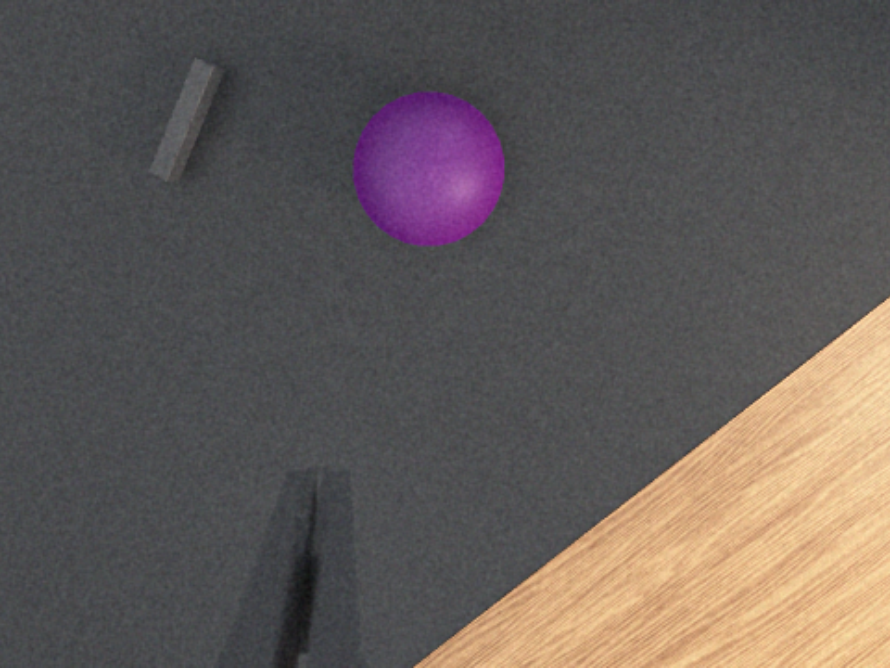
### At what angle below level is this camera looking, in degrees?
78 deg

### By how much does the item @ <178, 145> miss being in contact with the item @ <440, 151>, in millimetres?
77 mm

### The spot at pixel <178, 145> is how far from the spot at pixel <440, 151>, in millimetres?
133 mm

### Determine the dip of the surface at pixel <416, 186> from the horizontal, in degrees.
11 deg

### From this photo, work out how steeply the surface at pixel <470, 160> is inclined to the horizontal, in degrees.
36 deg

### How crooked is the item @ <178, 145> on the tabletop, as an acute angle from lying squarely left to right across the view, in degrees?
63 deg

